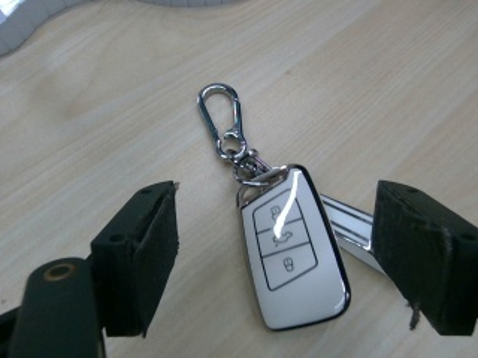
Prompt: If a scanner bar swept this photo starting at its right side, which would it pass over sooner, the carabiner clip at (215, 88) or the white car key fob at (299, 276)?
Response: the white car key fob

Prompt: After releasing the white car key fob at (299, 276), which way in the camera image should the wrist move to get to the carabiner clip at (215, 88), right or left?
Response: left

